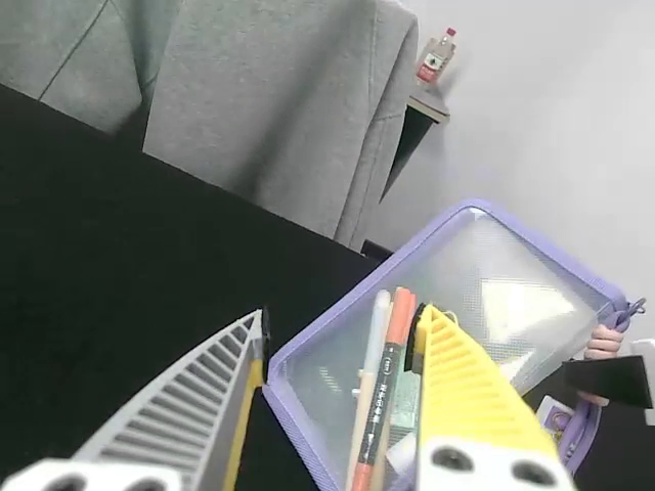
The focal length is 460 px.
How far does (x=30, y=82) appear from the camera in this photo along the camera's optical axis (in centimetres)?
49.5

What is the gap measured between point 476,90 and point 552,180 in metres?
0.456

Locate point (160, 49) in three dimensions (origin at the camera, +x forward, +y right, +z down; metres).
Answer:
(0.475, -0.159, -0.193)

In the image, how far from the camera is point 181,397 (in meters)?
0.090

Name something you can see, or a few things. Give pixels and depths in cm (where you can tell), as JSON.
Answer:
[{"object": "dark shelf", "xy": [429, 102], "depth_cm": 160.8}, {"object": "small bottle", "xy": [437, 56], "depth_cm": 165.4}, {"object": "white pen", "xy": [370, 380]}]

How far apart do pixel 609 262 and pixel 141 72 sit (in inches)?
40.26

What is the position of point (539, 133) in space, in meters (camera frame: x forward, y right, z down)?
(1.348, 0.644, -0.305)

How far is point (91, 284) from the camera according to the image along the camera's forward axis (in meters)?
0.320

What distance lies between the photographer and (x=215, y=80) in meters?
0.482

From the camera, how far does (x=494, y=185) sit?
1.451m

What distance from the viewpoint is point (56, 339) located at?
10.92 inches

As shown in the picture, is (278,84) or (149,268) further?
(278,84)

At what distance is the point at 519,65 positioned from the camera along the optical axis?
1445 millimetres

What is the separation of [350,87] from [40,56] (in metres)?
0.322

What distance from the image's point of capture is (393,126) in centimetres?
52.0

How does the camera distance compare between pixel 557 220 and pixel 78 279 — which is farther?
pixel 557 220

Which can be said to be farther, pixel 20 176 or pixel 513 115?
pixel 513 115

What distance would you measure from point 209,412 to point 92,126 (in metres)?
0.493
